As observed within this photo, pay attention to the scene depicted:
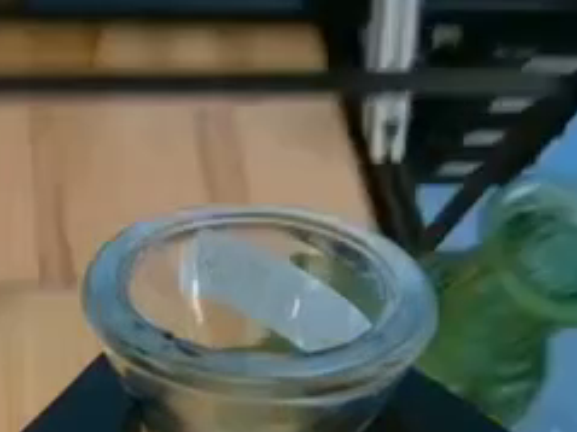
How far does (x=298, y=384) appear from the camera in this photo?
0.08m

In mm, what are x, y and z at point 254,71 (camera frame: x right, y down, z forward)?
(-23, -90, 494)

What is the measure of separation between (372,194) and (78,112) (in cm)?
17.7

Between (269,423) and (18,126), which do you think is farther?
(18,126)

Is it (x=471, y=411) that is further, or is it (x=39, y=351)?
(x=39, y=351)

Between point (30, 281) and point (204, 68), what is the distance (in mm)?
179

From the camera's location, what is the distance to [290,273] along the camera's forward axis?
99mm

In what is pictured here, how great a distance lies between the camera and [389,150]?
47.8 centimetres

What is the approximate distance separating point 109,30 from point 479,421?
1.447 ft

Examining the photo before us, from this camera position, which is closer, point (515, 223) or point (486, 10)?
point (515, 223)

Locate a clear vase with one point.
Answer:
(257, 290)

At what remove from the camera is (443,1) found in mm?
546

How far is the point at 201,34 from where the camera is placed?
499mm

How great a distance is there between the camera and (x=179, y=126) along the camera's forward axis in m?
0.46

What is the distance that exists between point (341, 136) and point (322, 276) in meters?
0.39

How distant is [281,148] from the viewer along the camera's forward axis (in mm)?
469

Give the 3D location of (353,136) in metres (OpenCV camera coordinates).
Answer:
(0.037, -0.048, 0.489)

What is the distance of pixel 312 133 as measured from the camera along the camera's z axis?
1.580 feet
